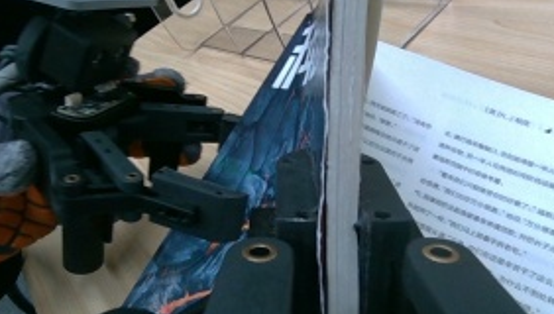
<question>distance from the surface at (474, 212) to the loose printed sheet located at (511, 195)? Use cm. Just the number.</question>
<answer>1.9</answer>
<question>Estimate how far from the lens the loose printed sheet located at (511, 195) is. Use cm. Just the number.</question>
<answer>19.4</answer>
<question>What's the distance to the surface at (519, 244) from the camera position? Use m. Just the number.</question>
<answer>0.182</answer>
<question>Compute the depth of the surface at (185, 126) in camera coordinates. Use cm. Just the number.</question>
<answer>24.0</answer>
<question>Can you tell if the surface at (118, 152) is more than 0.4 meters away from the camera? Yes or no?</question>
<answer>No.</answer>
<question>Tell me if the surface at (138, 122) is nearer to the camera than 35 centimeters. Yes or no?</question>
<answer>Yes.</answer>
